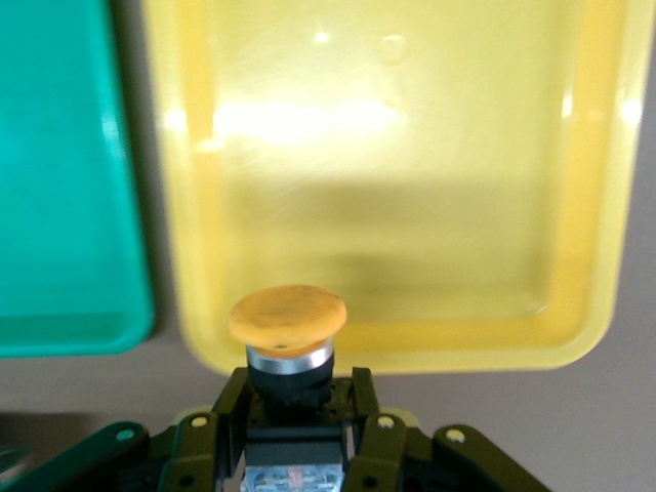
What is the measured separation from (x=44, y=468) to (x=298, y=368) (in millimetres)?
70

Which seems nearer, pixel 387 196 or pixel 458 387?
pixel 387 196

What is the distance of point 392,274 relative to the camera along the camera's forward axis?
0.870 ft

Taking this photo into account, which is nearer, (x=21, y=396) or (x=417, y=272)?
(x=417, y=272)

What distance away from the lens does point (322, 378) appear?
0.14 m

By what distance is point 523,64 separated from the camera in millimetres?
235

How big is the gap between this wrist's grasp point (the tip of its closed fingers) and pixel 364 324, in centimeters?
11.4

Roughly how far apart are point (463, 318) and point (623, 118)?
151 mm

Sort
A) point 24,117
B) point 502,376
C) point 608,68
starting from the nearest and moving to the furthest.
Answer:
point 608,68 → point 24,117 → point 502,376

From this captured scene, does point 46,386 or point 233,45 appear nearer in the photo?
point 233,45

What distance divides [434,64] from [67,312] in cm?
29.1

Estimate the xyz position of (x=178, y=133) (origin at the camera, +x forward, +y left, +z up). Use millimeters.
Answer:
(223, 86, 64)

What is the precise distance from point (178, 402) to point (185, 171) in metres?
0.17

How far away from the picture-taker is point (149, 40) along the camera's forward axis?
23.3cm

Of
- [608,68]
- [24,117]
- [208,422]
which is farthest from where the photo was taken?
[24,117]

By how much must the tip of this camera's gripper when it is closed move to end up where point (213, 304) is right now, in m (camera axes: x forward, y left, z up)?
(0.086, 0.063, 0.024)

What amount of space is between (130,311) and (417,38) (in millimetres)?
253

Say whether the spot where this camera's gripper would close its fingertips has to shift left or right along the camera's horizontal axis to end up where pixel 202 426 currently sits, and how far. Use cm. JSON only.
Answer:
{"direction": "left", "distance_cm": 2.6}

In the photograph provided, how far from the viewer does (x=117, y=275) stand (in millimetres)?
267

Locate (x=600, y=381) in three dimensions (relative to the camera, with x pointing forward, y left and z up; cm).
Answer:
(28.4, -19.5, -9.7)

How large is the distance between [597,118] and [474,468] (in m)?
0.22

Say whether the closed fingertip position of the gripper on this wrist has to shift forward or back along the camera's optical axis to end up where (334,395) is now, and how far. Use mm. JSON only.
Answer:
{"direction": "back", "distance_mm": 21}

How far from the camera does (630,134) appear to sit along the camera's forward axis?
0.738 ft

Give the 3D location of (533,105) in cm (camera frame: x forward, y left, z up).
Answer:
(24.1, -12.4, 8.7)

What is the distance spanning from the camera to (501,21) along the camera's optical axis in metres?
0.23

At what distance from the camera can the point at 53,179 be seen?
0.25 m

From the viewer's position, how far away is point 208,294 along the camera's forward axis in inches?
9.67
